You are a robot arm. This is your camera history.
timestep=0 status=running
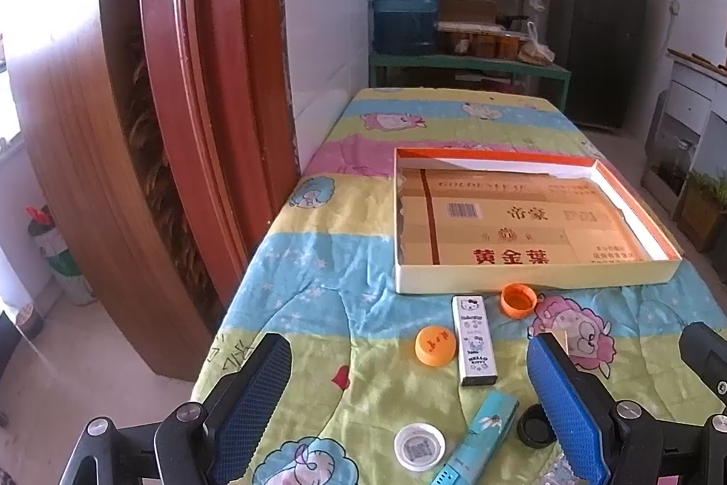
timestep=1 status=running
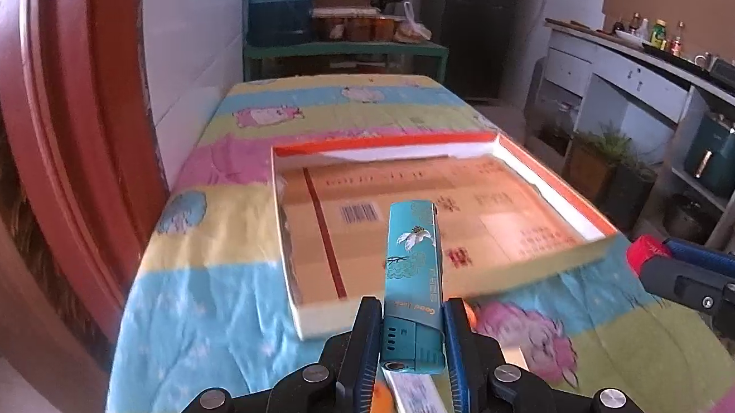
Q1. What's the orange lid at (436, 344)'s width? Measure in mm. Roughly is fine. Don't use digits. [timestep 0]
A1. thirty-one millimetres

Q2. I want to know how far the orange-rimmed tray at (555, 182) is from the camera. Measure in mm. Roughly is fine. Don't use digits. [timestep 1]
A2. three hundred seventy-one millimetres

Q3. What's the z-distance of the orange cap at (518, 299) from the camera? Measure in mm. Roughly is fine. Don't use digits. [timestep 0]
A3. two hundred ninety-four millimetres

